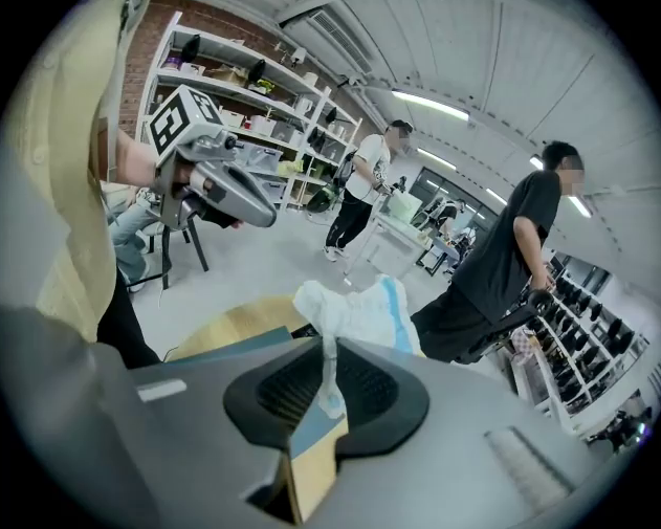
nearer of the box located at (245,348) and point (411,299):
The box located at (245,348).
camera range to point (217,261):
1.17 m.
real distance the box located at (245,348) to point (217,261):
1.31 m.
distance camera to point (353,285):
1.75 m.
